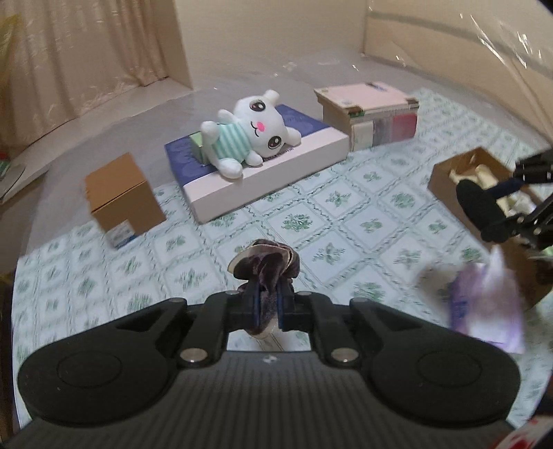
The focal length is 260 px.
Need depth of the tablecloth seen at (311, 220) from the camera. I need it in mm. 446 mm
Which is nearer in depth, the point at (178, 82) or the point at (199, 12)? The point at (199, 12)
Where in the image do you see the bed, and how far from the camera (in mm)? Can't see any bed
